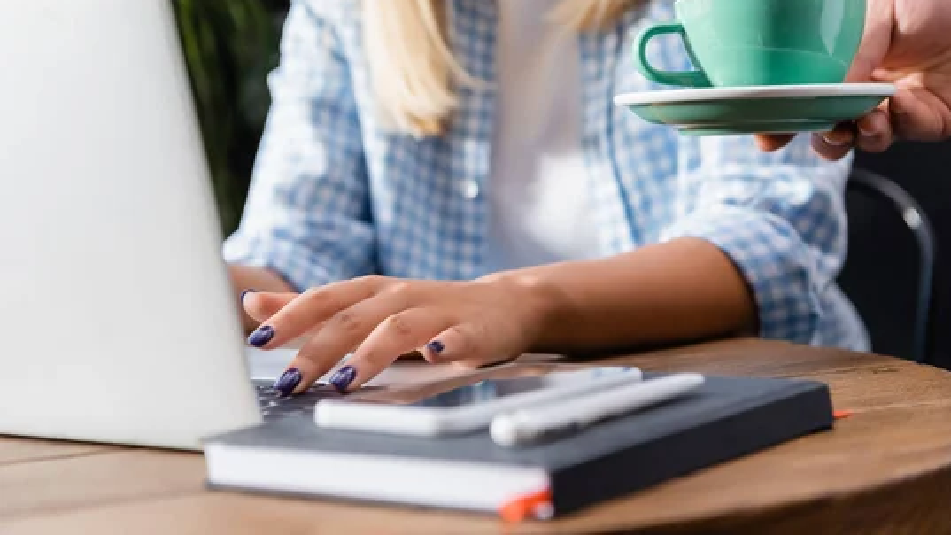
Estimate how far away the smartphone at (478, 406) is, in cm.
93.9
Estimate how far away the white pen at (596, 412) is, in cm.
92.2
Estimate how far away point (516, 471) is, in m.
0.899
